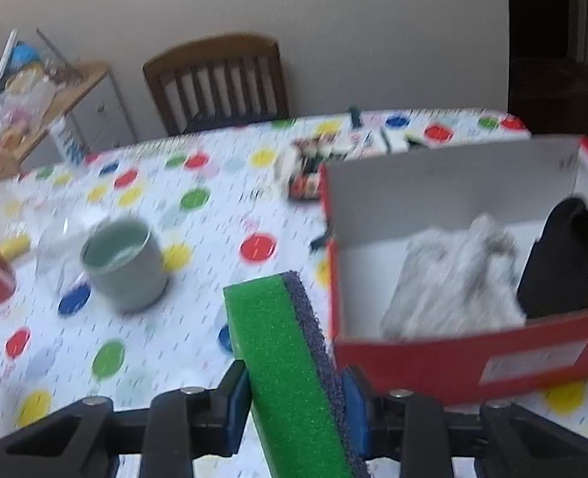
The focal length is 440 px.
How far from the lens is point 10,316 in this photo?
0.503 meters

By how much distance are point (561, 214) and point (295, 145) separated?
13.93 inches

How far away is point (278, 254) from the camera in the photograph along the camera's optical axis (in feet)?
1.619

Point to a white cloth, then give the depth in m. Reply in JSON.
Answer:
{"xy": [458, 279], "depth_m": 0.371}

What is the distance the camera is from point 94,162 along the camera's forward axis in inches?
31.24

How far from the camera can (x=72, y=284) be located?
20.55 inches

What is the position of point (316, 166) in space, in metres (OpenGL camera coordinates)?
(0.031, 0.098, -0.603)

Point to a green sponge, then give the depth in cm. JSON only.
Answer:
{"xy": [284, 369], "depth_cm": 13.4}

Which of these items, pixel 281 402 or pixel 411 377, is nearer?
pixel 281 402

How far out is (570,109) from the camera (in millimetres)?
2123

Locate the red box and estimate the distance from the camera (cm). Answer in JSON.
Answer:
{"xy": [507, 357], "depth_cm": 26.5}

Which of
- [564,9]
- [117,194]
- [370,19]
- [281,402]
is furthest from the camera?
[564,9]

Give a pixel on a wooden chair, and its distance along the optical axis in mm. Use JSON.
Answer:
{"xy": [218, 80], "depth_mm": 1353}

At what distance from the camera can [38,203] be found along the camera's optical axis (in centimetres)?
72.7

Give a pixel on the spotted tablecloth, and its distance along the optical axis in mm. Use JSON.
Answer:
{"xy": [139, 388], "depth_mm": 386}

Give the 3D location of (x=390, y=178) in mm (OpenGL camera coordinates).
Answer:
(93, 59, -428)

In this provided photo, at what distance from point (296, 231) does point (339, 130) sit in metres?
0.243

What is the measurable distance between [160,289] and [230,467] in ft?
0.719

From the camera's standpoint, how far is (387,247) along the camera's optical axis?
0.469 metres

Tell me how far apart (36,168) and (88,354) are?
70.0cm

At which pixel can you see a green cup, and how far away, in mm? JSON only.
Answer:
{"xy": [125, 264], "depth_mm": 418}

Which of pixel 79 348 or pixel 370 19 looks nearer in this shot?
pixel 79 348

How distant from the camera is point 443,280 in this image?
0.395m
